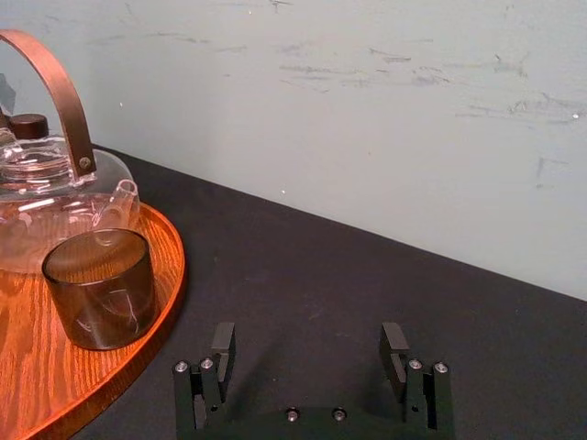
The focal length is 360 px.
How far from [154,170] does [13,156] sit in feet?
0.831

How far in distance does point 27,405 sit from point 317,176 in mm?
331

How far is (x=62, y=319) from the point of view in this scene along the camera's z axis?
0.240 metres

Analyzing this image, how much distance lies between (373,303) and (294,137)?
8.53 inches

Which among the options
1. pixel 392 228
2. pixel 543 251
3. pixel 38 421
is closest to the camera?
pixel 38 421

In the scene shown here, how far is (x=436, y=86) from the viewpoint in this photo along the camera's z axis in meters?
0.331

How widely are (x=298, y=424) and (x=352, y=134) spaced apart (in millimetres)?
322

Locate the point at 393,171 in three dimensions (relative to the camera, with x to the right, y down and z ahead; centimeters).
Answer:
(10.3, -5.7, 38.3)

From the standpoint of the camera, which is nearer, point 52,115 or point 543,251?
point 543,251

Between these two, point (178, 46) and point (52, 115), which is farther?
point (52, 115)

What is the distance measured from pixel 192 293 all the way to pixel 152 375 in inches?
3.26

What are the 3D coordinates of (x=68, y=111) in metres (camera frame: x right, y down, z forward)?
(-0.170, -0.086, 0.268)

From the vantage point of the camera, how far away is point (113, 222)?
30.9cm

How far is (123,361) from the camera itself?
0.735ft

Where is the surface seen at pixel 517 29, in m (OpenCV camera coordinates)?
(0.178, -0.157, 0.286)

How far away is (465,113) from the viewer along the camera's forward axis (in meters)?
0.328

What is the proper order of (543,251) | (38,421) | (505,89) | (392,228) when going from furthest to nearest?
(392,228) → (543,251) → (505,89) → (38,421)

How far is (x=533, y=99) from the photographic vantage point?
30.0 centimetres

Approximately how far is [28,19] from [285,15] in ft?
1.593

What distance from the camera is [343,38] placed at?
1.159 feet

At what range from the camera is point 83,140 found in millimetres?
284

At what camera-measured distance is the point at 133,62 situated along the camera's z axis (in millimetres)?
506
